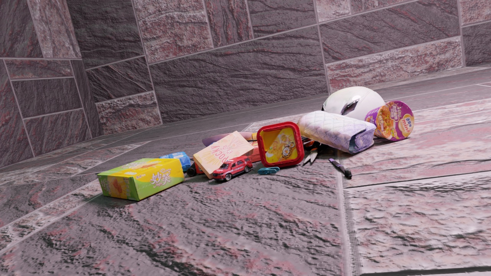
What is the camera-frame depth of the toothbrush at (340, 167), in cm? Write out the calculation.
Edge pixels: (330, 158), (351, 177)
True size parallel to the image plane ≈ 6.5 cm
Apparent size = √((351 − 330)² + (177 − 158)²) = 28 px
Focal length ≈ 350 px
Depth = focal length × true size ÷ apparent size = 350 × 6.5 ÷ 28 = 81.2 cm
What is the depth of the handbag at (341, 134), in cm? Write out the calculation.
Edge pixels: (298, 121), (373, 141)
True size parallel to the image plane ≈ 21.8 cm
Apparent size = √((373 − 298)² + (141 − 121)²) = 78 px
Depth = focal length × true size ÷ apparent size = 350 × 21.8 ÷ 78 = 97.8 cm
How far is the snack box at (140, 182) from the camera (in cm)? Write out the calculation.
Edge pixels: (102, 192), (181, 166)
True size parallel to the image plane ≈ 23.8 cm
Apparent size = √((181 − 102)² + (192 − 166)²) = 83 px
Depth = focal length × true size ÷ apparent size = 350 × 23.8 ÷ 83 = 100.4 cm
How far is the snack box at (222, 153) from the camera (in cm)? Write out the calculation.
Edge pixels: (200, 168), (245, 139)
True size parallel to the image plane ≈ 15.5 cm
Apparent size = √((245 − 200)² + (168 − 139)²) = 54 px
Depth = focal length × true size ÷ apparent size = 350 × 15.5 ÷ 54 = 100.5 cm
